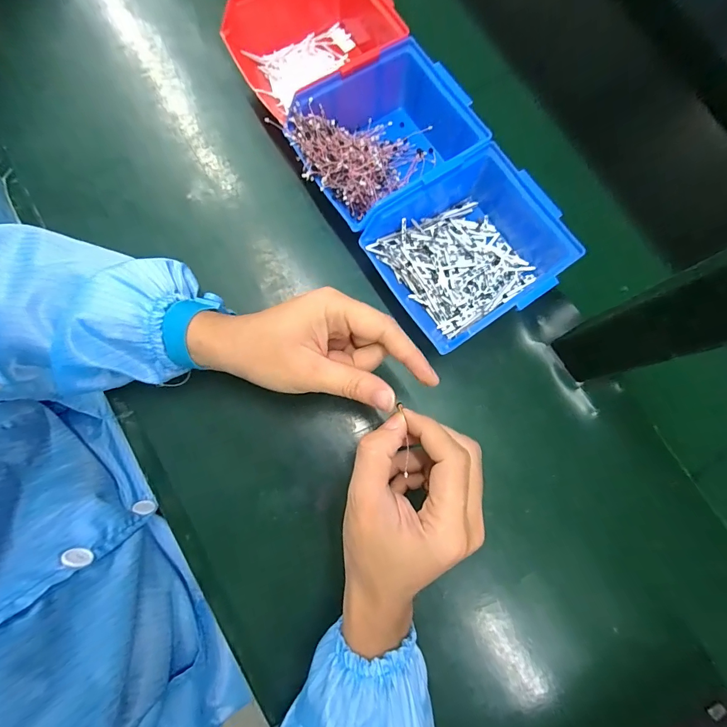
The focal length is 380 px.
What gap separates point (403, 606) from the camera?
0.235 m

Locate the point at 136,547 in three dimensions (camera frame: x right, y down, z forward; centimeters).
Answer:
(-19.3, 15.6, 32.7)

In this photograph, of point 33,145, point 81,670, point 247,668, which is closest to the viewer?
point 81,670

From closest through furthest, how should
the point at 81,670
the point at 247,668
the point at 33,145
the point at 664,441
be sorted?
the point at 81,670
the point at 247,668
the point at 664,441
the point at 33,145

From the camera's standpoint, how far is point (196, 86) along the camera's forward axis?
390 mm

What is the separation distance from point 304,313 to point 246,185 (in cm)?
20.1

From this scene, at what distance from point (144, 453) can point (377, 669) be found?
0.767 ft

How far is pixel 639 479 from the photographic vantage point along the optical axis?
13.06 inches

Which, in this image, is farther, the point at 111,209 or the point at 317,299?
the point at 111,209

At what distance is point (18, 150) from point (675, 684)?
2.416ft

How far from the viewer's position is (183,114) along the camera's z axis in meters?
0.382

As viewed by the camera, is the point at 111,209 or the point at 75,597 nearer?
the point at 75,597

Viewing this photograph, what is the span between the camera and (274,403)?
1.101ft

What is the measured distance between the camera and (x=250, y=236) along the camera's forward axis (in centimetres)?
36.5

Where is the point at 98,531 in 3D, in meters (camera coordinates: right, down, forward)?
(-0.213, 0.134, 0.308)

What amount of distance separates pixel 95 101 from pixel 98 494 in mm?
386

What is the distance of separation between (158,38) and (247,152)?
17.3cm

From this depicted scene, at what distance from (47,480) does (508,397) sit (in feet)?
1.325

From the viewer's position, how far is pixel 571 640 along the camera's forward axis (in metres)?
0.305

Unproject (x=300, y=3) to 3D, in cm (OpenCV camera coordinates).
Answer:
(-6.0, -34.3, 36.5)

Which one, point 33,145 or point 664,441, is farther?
point 33,145

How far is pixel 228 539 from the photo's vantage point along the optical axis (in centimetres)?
31.0

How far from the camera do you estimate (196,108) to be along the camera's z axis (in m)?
0.385
